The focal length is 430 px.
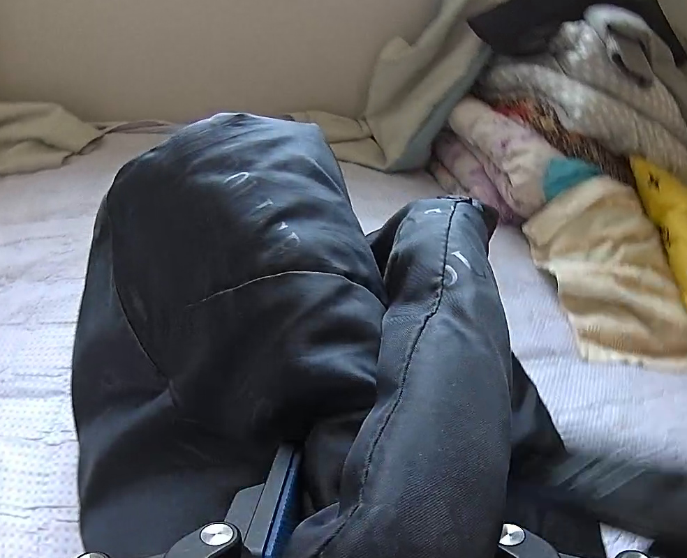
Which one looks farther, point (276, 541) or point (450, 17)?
point (450, 17)

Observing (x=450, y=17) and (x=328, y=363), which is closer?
(x=328, y=363)

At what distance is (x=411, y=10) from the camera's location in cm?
81.8

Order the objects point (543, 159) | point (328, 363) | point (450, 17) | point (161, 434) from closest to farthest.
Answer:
1. point (328, 363)
2. point (161, 434)
3. point (543, 159)
4. point (450, 17)

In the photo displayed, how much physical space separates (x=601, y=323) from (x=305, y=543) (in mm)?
535

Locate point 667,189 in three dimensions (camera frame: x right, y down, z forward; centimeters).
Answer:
(53.8, -17.6, 56.5)

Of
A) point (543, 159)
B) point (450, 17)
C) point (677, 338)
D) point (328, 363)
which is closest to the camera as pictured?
point (328, 363)

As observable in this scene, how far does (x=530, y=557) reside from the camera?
0.064 metres

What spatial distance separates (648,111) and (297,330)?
777 millimetres

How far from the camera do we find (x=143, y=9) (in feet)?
2.273

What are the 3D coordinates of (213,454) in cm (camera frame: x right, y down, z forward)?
(-4.2, 5.5, 12.5)

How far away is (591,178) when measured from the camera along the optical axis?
59.2 centimetres

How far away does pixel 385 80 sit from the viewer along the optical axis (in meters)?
0.839

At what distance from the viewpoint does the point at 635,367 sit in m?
0.449

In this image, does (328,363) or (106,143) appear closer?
(328,363)

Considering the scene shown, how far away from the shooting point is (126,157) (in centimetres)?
69.6

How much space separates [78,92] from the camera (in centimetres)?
74.8

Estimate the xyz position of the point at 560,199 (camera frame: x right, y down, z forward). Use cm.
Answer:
(33.3, -13.3, 60.2)

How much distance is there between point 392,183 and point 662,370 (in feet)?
1.789

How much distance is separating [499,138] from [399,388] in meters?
0.675

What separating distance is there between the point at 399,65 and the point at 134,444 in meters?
0.858

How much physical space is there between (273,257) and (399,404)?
0.190 ft

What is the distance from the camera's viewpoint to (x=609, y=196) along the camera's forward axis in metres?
0.580
